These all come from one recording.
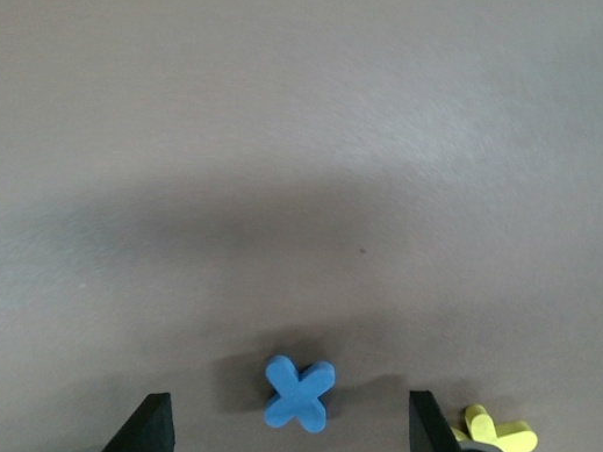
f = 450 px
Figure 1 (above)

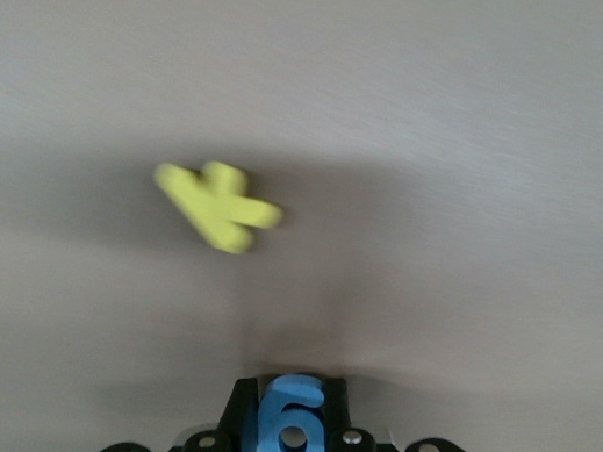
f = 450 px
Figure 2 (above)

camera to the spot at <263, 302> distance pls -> 157 millimeters.
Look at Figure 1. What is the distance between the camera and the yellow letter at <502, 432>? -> 153 millimeters.
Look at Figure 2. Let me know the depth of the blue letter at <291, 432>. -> 156 millimeters.
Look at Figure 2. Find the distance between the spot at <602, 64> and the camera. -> 141 millimeters.
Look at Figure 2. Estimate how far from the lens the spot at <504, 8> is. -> 142 millimeters.
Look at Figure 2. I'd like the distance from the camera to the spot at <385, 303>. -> 154 millimeters.
